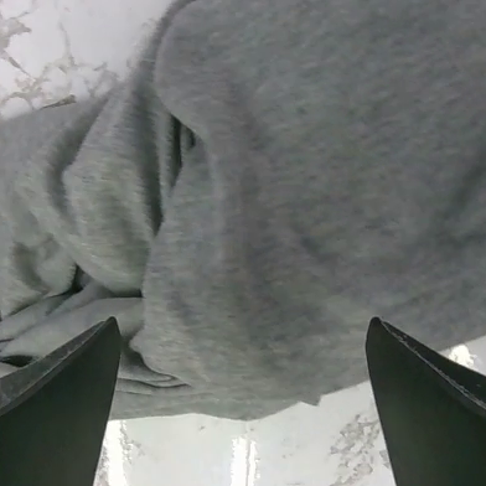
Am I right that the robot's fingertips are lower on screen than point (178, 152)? Yes.
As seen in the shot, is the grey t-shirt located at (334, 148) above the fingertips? Yes.
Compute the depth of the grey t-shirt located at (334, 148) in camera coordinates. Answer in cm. About 16.5 cm.
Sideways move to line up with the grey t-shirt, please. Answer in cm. Right 3.2 cm.
